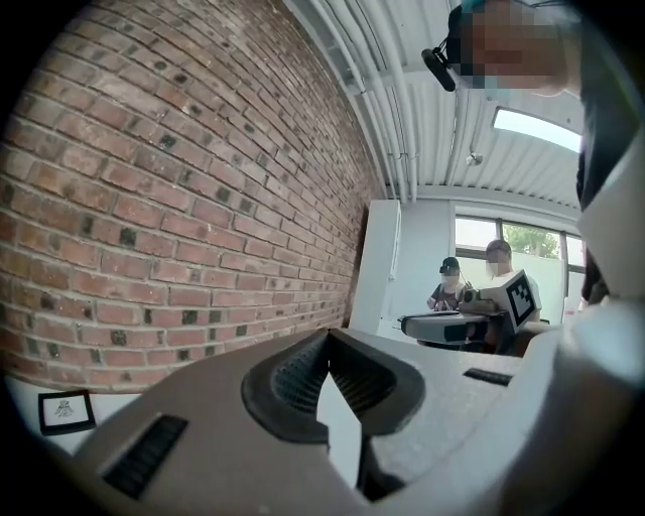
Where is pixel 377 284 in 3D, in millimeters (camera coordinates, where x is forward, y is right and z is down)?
(1145, 412, 230)

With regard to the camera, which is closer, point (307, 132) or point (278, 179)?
point (278, 179)

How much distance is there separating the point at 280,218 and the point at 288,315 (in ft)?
1.427

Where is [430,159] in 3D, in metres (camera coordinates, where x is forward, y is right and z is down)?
(1.657, 1.473, -1.334)

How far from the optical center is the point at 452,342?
13.1cm

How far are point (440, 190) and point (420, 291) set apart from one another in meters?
1.761

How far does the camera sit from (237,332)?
443mm

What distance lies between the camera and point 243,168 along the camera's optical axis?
399 millimetres

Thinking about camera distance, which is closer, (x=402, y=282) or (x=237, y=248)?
(x=237, y=248)

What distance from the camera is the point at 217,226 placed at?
36.5 cm

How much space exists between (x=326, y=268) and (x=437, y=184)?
268.5cm

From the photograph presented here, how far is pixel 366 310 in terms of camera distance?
1147 millimetres

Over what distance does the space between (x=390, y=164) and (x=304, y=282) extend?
181.9cm

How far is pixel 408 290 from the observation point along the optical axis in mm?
2178

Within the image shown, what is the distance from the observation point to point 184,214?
28.8 cm

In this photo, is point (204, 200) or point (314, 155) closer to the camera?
point (204, 200)

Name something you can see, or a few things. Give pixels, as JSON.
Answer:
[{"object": "brick wall", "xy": [181, 201]}]

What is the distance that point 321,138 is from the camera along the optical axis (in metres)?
0.697
